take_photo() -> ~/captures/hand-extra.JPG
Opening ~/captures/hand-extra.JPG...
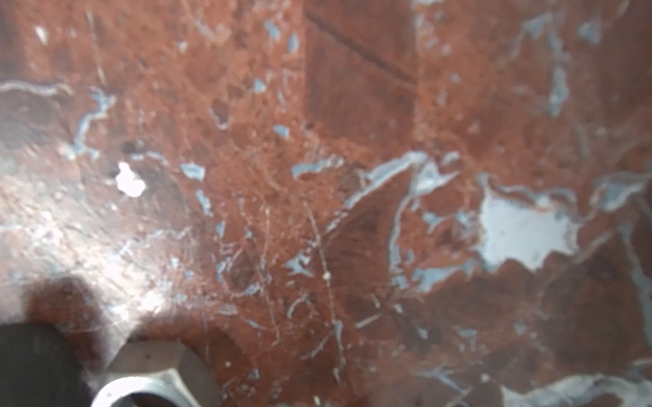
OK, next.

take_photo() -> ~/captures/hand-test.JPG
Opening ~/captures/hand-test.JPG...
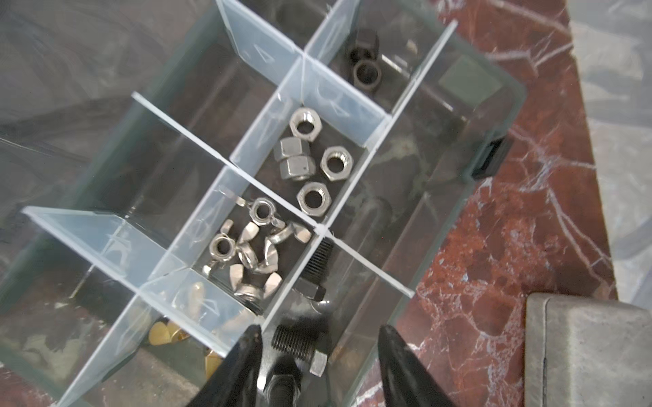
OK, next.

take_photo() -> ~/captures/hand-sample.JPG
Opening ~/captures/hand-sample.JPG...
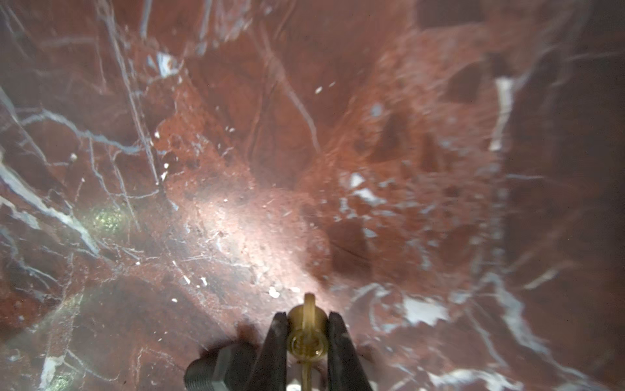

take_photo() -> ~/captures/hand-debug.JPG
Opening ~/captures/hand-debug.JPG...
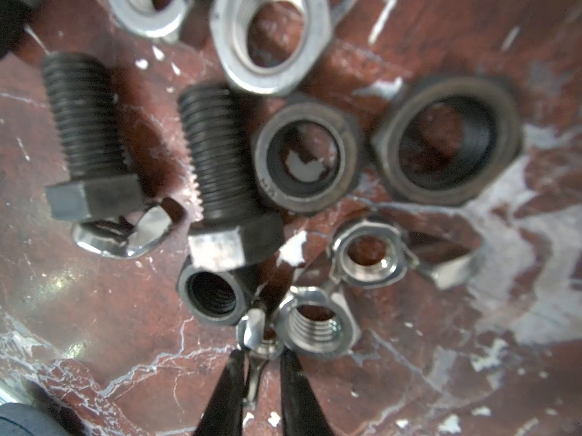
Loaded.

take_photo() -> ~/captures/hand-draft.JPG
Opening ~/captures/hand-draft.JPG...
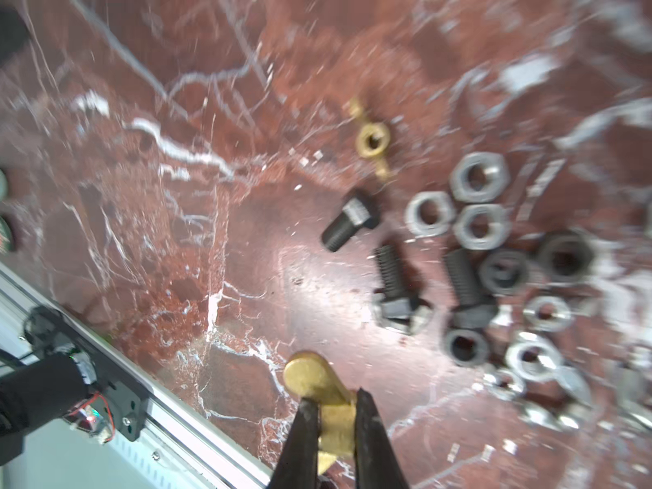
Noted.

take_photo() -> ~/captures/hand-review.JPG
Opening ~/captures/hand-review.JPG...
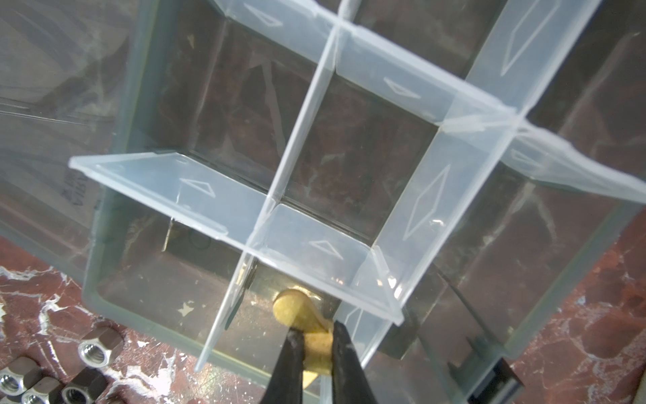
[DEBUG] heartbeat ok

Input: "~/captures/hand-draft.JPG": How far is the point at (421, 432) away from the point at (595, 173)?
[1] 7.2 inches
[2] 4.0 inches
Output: 1
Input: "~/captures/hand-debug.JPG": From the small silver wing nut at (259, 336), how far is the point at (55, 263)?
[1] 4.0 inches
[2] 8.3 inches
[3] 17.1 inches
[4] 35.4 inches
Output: 1
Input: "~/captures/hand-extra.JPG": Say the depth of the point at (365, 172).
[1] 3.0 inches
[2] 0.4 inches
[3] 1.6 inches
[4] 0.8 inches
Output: 1
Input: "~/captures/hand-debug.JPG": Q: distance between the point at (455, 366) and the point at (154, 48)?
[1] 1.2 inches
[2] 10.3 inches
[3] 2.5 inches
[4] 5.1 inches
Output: 4
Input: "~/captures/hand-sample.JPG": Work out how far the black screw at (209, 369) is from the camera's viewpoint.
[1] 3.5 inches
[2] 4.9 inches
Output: 2
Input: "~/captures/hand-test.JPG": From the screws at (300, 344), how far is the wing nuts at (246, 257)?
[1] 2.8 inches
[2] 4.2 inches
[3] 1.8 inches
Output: 1
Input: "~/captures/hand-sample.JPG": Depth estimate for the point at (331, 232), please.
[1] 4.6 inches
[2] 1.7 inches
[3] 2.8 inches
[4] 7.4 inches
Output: 1
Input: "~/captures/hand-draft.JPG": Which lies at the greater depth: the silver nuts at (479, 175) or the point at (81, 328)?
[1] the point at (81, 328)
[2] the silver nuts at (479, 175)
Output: 1
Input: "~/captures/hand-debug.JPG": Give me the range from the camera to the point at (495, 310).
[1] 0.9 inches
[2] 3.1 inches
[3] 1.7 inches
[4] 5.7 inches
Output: 2
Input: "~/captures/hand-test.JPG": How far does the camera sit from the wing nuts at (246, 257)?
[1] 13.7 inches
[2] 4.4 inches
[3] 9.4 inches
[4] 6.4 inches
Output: 4
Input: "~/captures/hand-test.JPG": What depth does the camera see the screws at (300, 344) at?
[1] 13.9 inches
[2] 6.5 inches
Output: 2
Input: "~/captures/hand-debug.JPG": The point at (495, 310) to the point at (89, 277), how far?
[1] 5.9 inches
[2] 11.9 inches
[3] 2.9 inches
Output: 1
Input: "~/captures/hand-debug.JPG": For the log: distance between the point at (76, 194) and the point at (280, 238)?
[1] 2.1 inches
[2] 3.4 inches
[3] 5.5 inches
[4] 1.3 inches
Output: 1
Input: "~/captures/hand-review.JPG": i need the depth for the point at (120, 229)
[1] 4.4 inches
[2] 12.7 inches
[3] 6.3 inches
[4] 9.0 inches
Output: 1
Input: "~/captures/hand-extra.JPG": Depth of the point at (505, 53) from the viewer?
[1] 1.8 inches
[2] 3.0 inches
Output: 2
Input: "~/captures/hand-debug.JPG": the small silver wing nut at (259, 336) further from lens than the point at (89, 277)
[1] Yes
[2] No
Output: 2
